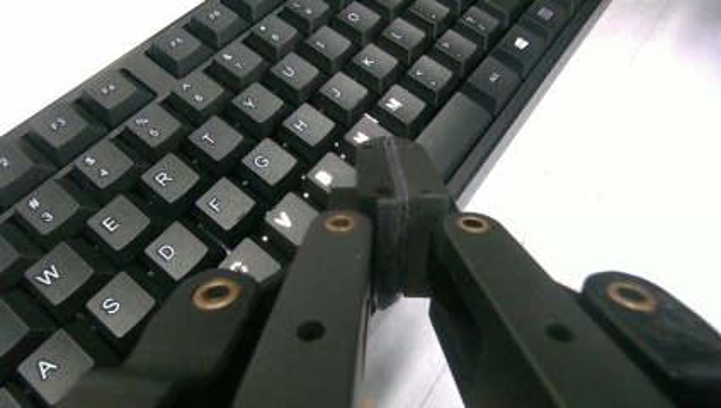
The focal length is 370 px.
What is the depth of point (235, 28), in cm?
14.2
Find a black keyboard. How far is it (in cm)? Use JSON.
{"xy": [170, 172], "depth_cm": 11.3}
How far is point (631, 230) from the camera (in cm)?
13.8
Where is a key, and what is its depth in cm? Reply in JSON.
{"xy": [68, 276], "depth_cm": 9.9}
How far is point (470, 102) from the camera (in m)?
0.13
